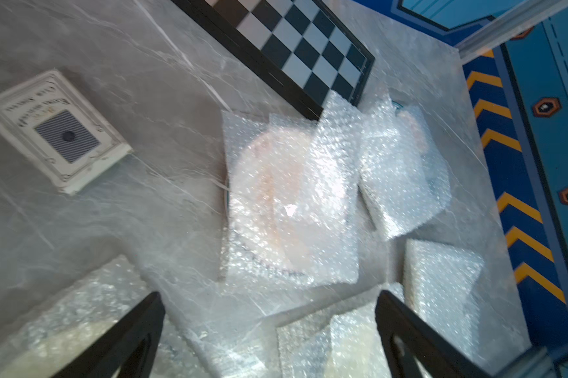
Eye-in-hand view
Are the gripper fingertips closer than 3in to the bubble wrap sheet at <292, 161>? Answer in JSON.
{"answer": false}
